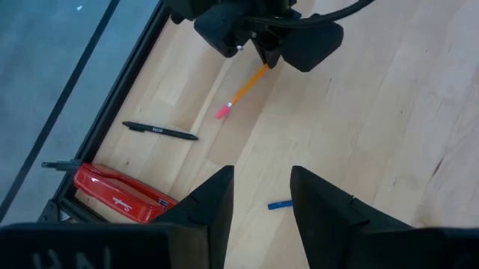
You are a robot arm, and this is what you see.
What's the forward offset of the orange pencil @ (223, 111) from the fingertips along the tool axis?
Around 283 mm forward.
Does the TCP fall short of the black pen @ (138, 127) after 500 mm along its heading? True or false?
False
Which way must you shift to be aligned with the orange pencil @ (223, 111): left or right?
I'd say left.
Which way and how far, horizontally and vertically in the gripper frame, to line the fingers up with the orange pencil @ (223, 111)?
Move 41 mm left and 40 mm down.
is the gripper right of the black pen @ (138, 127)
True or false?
True
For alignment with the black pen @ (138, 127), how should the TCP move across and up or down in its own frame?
Move the gripper 187 mm left and 71 mm down.
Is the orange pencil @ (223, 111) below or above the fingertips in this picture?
In the picture, the orange pencil @ (223, 111) is above the fingertips.
